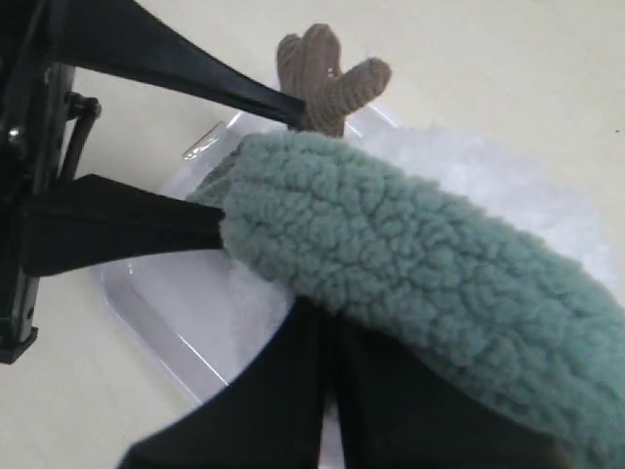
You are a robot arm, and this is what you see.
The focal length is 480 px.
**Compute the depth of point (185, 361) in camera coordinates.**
27.4 cm.

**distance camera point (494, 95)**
28.2 cm.

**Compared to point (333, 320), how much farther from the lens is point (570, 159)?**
16.8 cm.

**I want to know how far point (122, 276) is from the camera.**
28.4 cm.

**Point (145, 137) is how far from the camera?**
29.7 cm.

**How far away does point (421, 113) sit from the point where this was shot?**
28.4 cm.

